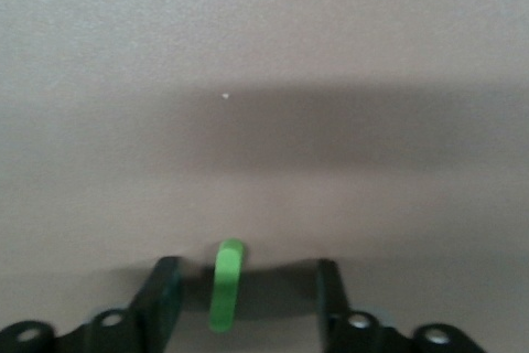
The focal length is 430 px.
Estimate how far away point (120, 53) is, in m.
0.142
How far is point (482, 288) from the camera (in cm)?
16.0
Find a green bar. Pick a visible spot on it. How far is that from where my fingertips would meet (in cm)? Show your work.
Where the fingertips would meet: at (251, 284), depth ≈ 16.4 cm
Green bar: at (228, 259), depth ≈ 14.9 cm
Forward = object depth - fingertip depth = 14.9 - 16.4 = -1.5 cm
Right of the fingertips ≈ -0.7 cm
Down from the fingertips ≈ -1.4 cm
Straight-line distance = √(forward² + right² + down²) = √((-1.5)² + (-0.7)² + (-1.4)²) = 2.2 cm
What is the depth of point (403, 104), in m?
0.148
